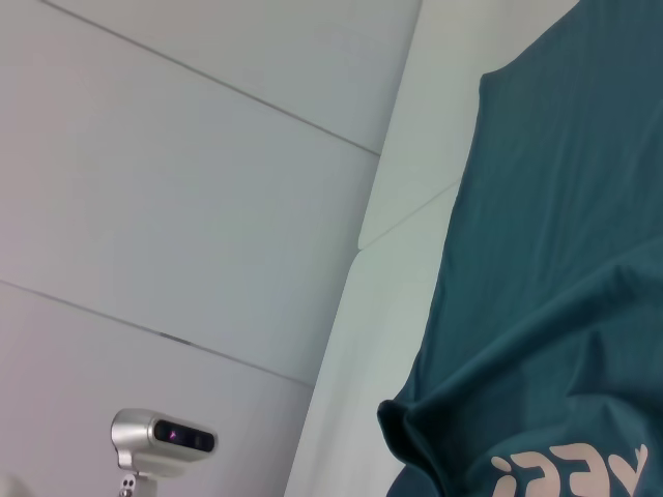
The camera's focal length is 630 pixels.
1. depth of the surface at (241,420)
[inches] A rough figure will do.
Approximately 36 in.
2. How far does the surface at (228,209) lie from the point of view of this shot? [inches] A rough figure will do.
About 38 in from the camera.
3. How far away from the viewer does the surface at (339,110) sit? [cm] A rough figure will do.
Depth: 106 cm.
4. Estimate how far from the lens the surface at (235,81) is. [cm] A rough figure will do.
Maybe 101 cm.
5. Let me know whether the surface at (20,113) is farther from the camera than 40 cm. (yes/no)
yes
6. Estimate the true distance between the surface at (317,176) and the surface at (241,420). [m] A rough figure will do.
0.40 m
